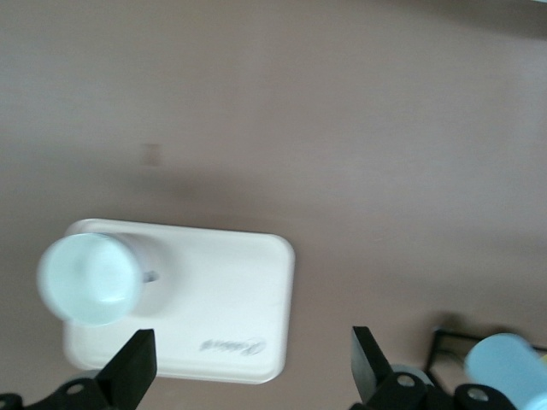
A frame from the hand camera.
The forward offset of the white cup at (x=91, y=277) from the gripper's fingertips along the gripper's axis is 28.0cm.
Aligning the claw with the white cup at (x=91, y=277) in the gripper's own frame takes 24.1cm to the left and 5.6cm down.
